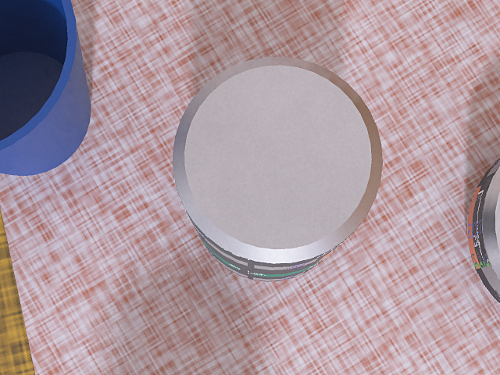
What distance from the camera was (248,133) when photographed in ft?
0.94

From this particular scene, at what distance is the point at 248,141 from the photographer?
287mm

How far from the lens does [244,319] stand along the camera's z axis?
40.0 centimetres

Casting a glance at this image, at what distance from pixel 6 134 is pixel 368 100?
16.1 centimetres

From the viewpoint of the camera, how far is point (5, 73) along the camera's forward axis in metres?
0.41

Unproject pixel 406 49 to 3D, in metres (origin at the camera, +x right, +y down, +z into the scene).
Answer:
(0.071, -0.062, 0.418)

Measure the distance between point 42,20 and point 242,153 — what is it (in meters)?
0.13

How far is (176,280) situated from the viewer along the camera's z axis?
402mm

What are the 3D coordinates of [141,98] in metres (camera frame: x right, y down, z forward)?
(-0.049, -0.040, 0.415)

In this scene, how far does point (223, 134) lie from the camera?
11.32 inches

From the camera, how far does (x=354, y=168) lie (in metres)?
0.29

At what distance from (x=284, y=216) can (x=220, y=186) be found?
22mm

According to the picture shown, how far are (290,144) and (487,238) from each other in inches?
4.90

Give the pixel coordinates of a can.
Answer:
[276, 166]

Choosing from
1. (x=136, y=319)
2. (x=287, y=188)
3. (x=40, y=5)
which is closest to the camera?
(x=287, y=188)

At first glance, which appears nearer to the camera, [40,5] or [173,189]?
[40,5]

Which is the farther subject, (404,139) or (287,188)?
(404,139)

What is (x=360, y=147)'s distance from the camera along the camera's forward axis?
0.29 m
